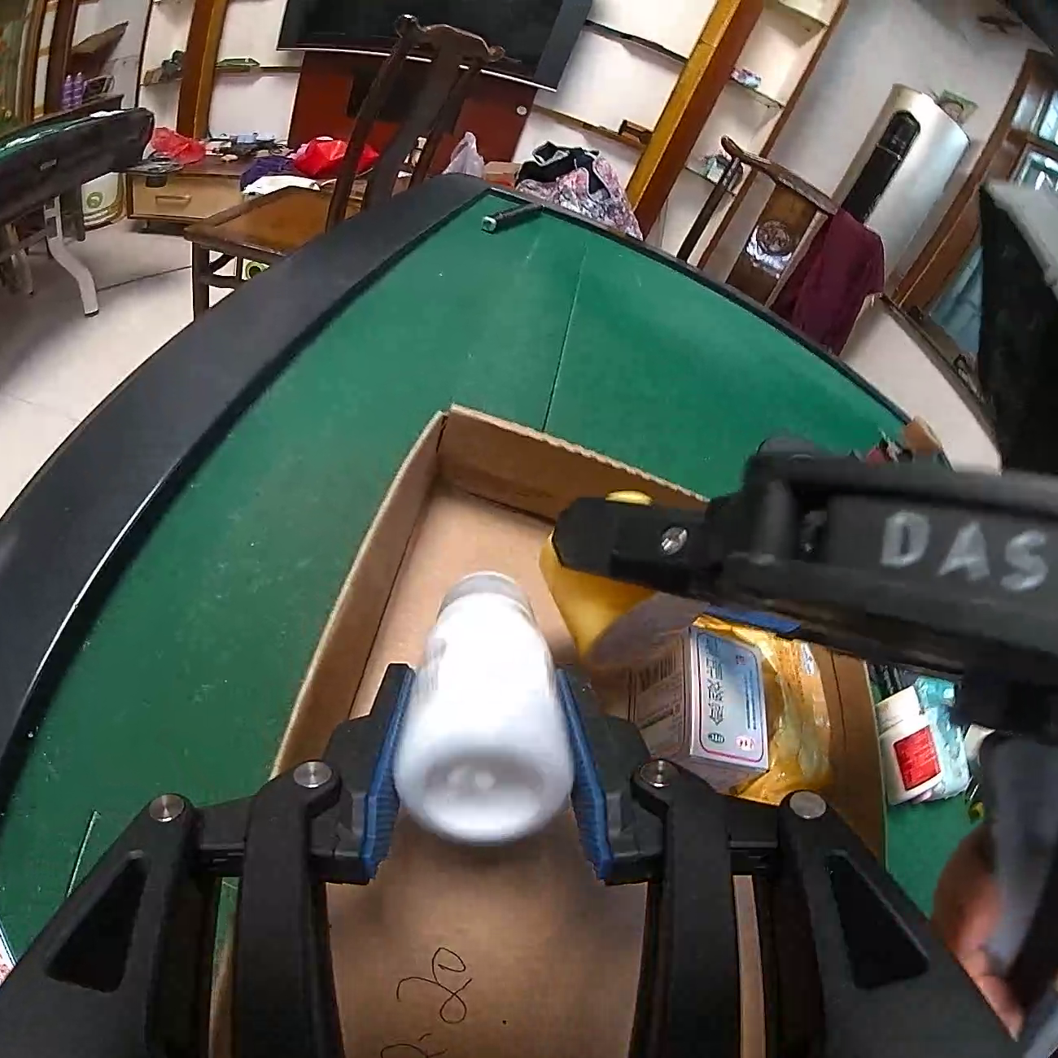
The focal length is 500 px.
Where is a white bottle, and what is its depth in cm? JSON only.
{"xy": [481, 766], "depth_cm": 8.4}
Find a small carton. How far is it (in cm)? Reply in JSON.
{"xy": [698, 696], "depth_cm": 13.1}
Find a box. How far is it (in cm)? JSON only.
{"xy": [468, 953], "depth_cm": 10.5}
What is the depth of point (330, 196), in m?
1.04
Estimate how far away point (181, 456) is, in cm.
16.7
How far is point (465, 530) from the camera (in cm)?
19.0
